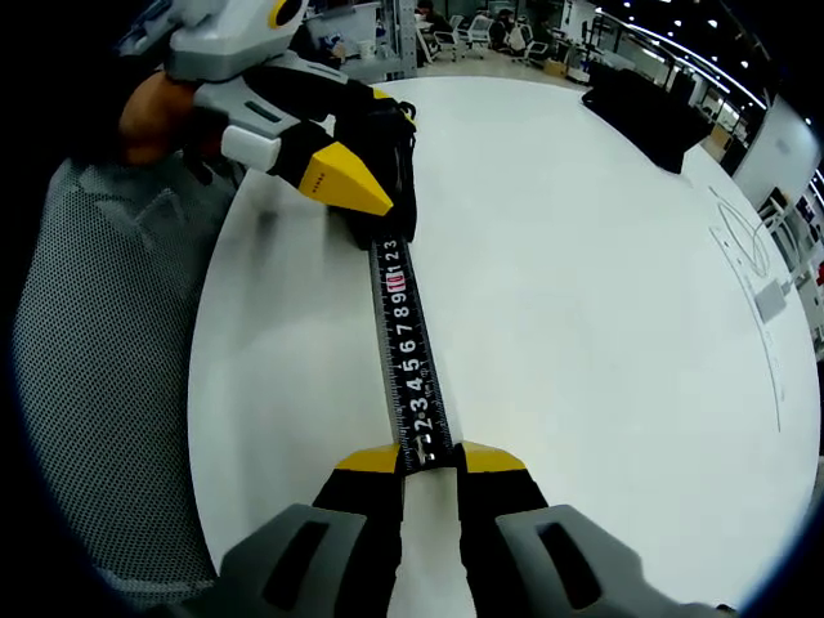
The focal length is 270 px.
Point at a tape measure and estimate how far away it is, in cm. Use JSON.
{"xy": [410, 376], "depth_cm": 12.9}
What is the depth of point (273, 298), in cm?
16.6
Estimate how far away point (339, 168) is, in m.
0.116
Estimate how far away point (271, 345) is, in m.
0.151
